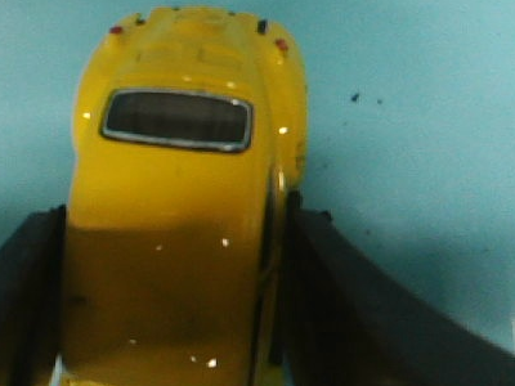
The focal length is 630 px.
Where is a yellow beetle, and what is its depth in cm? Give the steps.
Pixel: (189, 133)
Opposite edges: (67, 215), (281, 228)
Size in pixels = sqrt((281 - 67)^2 + (228 - 215)^2) = 214 px
Actual size ≈ 3.8 cm
Distance = focal length * actual size / size in pixels = 630 * 3.8 / 214 = 11.2 cm
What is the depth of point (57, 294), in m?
0.110
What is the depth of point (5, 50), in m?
0.171
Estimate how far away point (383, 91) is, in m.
0.159
